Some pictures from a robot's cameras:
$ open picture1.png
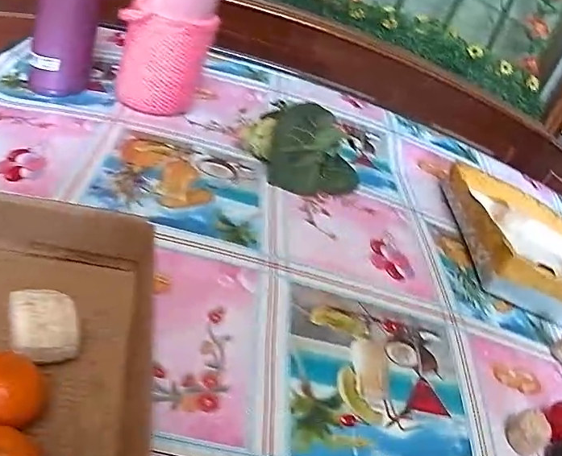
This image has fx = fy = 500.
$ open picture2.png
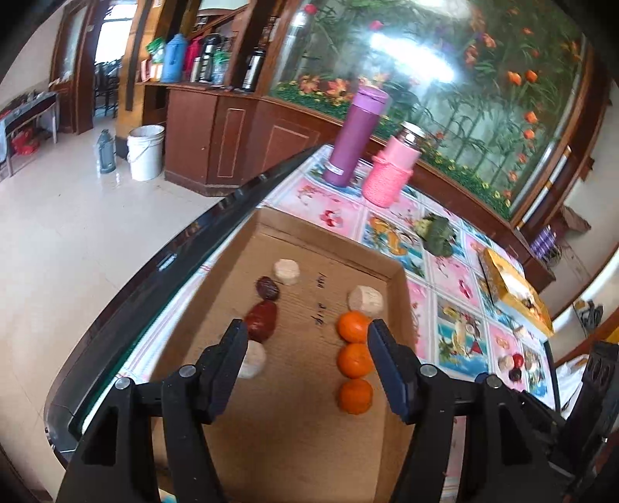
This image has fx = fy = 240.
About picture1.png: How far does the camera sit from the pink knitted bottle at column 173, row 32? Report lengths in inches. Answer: 15.8 in.
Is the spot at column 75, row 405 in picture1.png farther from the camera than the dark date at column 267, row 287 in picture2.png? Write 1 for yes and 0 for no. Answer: 0
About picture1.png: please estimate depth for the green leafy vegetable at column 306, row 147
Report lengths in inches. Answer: 16.5 in.
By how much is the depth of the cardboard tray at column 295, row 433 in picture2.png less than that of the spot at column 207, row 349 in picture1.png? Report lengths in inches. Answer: 4.0 in.
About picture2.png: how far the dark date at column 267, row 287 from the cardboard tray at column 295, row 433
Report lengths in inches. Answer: 5.5 in.
